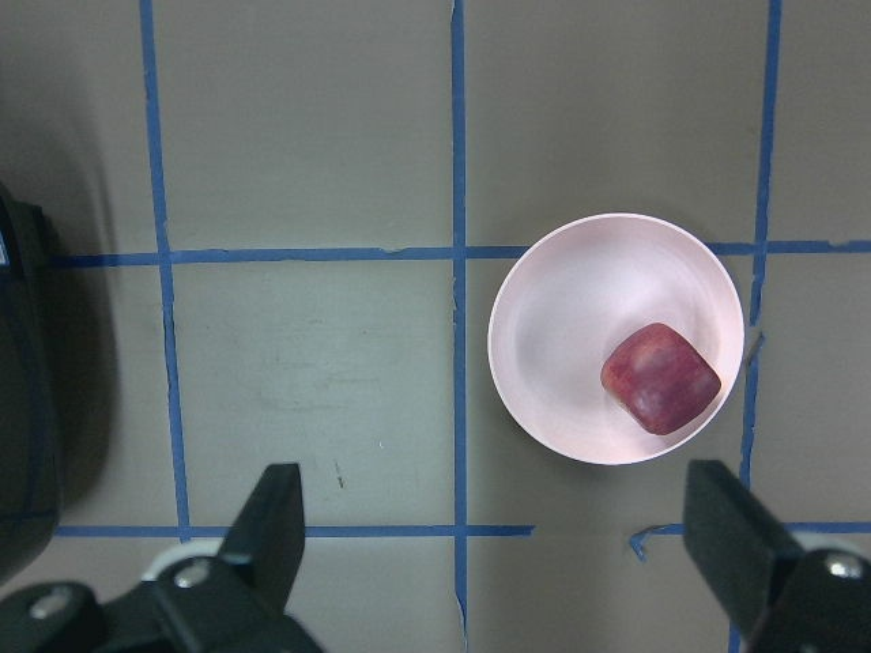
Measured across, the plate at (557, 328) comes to 19.6cm.
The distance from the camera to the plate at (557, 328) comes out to 51.4cm.
